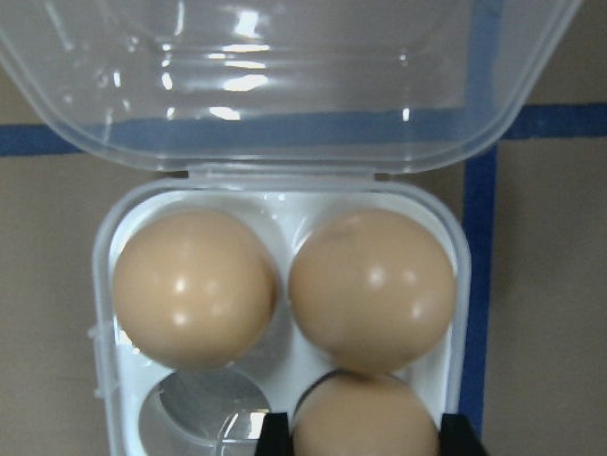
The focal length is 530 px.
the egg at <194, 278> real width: 1.6 in
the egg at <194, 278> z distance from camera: 4.8 in
